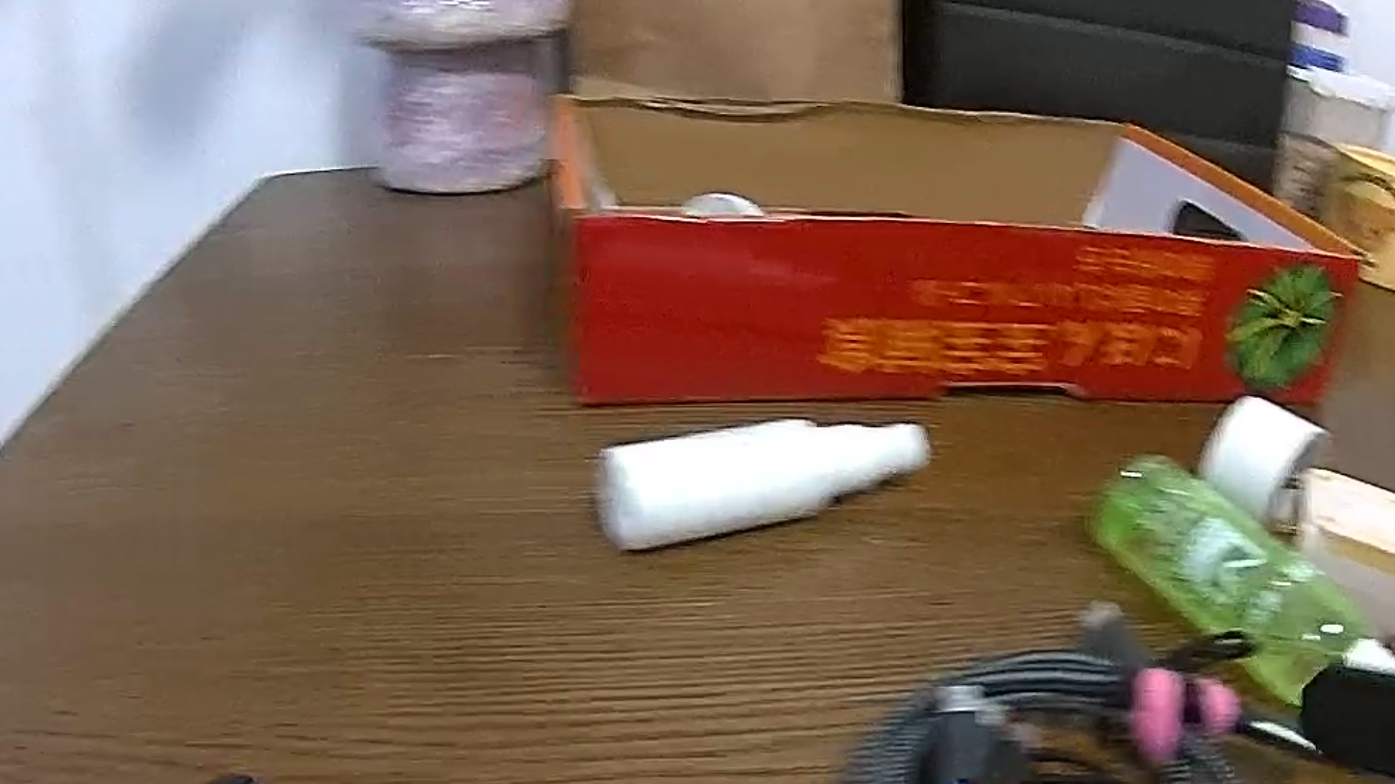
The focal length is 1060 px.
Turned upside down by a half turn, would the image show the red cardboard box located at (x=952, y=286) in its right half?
no
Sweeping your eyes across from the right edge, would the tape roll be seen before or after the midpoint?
before
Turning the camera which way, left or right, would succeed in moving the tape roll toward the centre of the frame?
right
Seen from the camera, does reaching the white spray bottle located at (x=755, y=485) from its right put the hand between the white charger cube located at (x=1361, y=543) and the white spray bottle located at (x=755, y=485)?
yes
